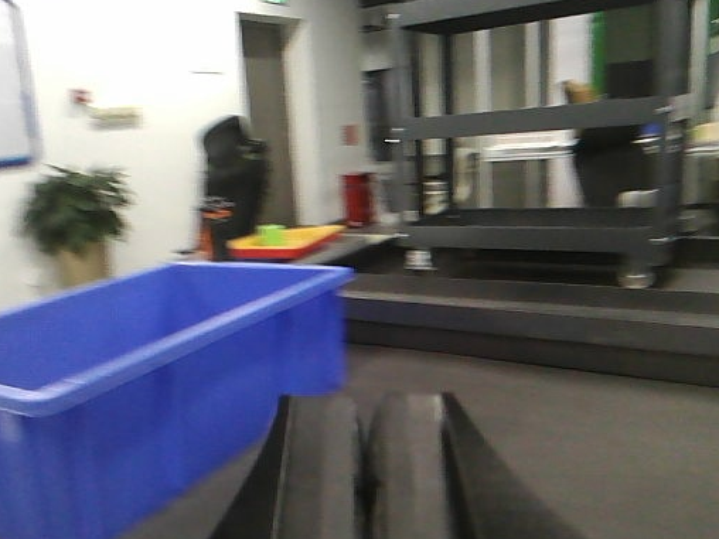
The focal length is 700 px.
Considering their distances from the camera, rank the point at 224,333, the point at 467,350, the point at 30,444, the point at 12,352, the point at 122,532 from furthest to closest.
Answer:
the point at 467,350, the point at 12,352, the point at 224,333, the point at 122,532, the point at 30,444

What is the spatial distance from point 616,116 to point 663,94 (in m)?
0.102

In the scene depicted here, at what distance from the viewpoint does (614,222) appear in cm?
159.2

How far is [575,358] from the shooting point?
3.108 feet

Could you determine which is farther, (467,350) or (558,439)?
(467,350)

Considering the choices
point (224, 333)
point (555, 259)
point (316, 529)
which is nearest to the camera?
point (316, 529)

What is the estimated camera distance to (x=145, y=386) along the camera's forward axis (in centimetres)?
65.7

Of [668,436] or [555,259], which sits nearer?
[668,436]

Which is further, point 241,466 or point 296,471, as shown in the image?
point 241,466

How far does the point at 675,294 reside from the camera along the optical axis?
103.0 centimetres

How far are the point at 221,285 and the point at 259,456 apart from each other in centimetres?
95.1

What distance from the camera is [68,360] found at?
3.035 feet

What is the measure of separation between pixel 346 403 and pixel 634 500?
0.623 metres

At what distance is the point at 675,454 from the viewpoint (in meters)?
0.711

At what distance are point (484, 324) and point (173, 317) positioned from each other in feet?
1.567

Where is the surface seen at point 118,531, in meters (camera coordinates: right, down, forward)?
(-0.223, 0.242, 0.653)

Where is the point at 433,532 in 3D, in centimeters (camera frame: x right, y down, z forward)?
(0.9, 3.1, 8.3)

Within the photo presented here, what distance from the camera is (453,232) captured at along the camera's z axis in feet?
5.649

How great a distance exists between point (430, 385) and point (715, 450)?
1.121ft

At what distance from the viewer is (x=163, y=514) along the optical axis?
0.685 m

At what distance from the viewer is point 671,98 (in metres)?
1.383

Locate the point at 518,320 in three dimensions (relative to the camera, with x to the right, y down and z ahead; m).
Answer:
(0.223, 0.072, 0.978)

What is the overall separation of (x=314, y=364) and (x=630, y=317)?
1.360 feet
